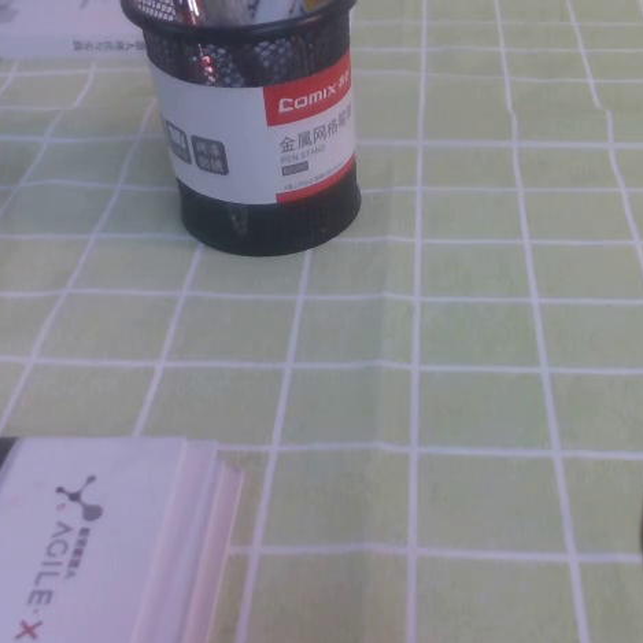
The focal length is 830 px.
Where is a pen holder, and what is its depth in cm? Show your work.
Pixel: (255, 96)
Endpoints: (164, 129), (352, 123)
Span in the image = sqrt((352 - 164)**2 + (129 - 123)**2) = 188 px
Physical span ~ 7.5 cm
Distance from the camera = focal length * physical span / span in the image = 830 * 7.5 / 188 = 33.1 cm
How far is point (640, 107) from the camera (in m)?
0.446
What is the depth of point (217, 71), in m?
0.300
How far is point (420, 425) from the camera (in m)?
0.285
